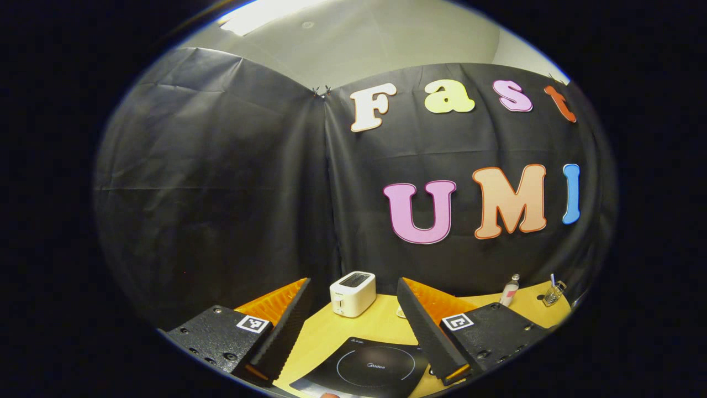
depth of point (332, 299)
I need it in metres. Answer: 0.570 metres, roughly.
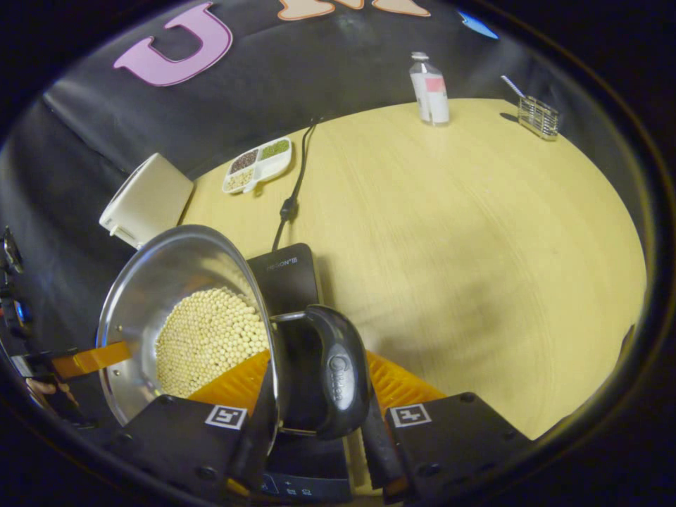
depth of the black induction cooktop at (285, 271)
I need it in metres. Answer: 0.219 metres, roughly.
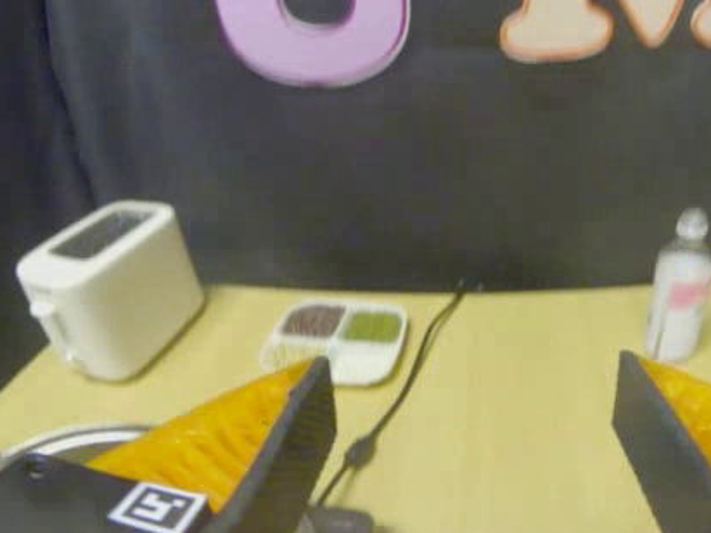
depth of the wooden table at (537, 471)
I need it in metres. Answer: 0.451 metres, roughly.
